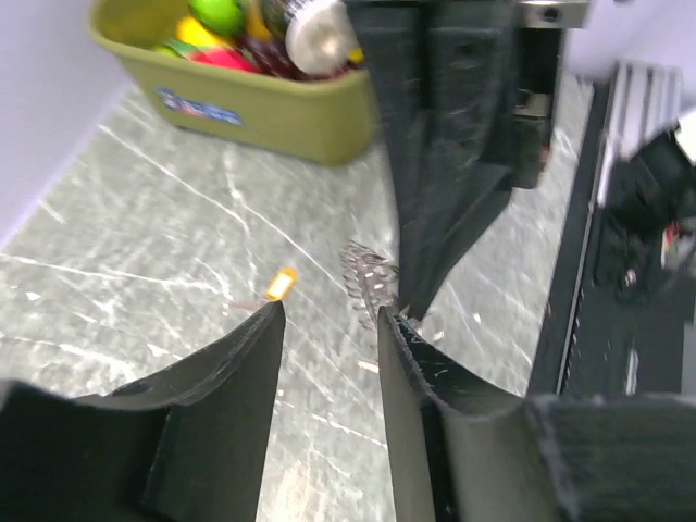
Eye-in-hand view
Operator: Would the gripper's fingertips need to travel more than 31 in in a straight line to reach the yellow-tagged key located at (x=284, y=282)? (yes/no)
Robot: no
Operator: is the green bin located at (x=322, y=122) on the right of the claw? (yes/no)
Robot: no
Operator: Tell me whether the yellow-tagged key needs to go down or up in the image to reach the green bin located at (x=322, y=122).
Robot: up
